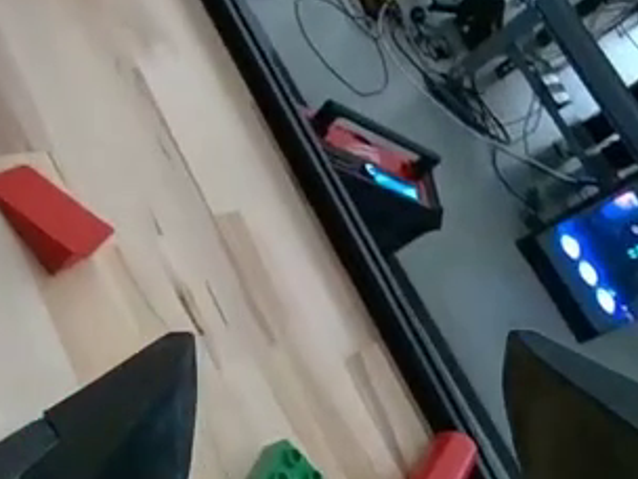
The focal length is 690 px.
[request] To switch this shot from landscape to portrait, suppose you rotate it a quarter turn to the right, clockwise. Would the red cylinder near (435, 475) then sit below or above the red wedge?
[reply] below
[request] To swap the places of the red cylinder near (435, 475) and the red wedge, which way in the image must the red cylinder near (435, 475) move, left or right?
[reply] left
